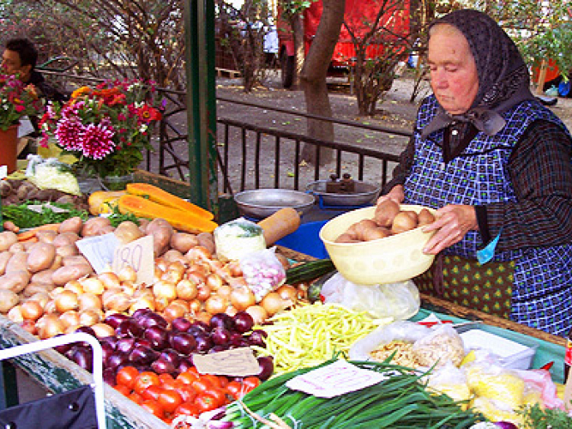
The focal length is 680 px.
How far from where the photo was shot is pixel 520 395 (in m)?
1.84

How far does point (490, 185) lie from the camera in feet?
8.71

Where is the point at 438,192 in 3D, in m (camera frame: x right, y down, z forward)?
(0.63, -0.09, 2.79)

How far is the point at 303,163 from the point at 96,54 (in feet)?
15.8

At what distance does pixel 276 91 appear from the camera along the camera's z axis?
1634 centimetres

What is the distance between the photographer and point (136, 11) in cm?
1015

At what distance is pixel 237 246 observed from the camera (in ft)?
9.97

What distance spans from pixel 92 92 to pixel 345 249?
266cm

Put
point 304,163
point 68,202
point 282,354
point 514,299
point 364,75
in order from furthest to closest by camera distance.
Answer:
point 364,75 → point 304,163 → point 68,202 → point 514,299 → point 282,354

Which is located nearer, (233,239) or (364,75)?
(233,239)

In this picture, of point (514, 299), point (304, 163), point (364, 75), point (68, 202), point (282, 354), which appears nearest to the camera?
point (282, 354)

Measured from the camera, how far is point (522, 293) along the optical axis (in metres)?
2.69

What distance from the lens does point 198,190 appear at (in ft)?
13.7

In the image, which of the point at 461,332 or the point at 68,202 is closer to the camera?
the point at 461,332

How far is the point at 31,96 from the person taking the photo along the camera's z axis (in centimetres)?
478

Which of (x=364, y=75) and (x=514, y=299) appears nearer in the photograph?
(x=514, y=299)

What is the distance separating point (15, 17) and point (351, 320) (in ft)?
37.0

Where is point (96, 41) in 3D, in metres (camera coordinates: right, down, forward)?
(-3.05, -2.78, 10.88)

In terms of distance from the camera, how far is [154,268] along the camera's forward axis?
9.53 ft

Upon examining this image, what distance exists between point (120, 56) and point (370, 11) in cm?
434

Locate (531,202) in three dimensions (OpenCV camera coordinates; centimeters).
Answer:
(90, -4, 248)

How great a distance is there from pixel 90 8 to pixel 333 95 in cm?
662

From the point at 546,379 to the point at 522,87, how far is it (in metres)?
1.23
